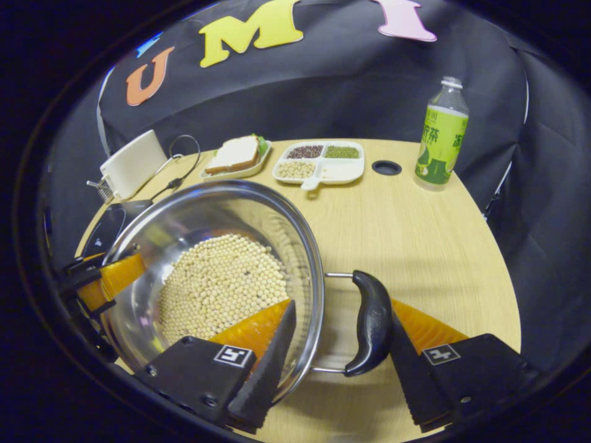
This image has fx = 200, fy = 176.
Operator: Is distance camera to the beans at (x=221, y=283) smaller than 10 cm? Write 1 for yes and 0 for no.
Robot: 0
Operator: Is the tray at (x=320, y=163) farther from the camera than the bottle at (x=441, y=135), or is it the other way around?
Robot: The tray.
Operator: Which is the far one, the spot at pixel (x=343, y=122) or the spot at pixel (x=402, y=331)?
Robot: The spot at pixel (x=343, y=122) is more distant.
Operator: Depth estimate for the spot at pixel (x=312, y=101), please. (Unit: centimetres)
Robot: I'd say 49.5 cm.
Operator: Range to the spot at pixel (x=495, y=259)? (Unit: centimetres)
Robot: Around 15.5 cm.
